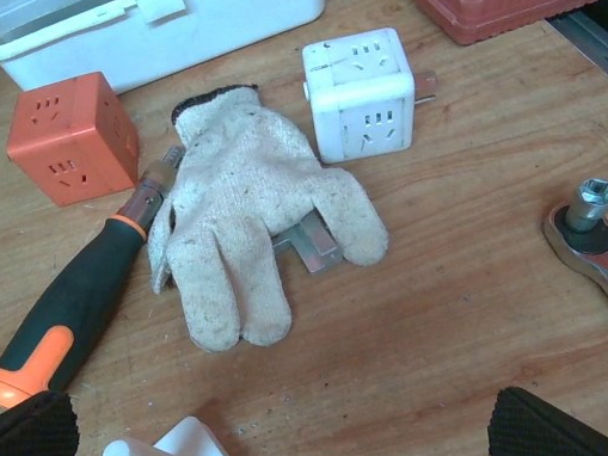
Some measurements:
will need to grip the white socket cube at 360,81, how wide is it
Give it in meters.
0.057
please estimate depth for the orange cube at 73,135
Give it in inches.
10.9
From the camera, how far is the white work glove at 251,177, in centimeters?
24.8
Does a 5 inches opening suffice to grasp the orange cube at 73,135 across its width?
Yes
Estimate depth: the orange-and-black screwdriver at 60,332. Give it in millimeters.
234
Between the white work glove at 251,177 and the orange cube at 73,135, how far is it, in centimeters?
11.6
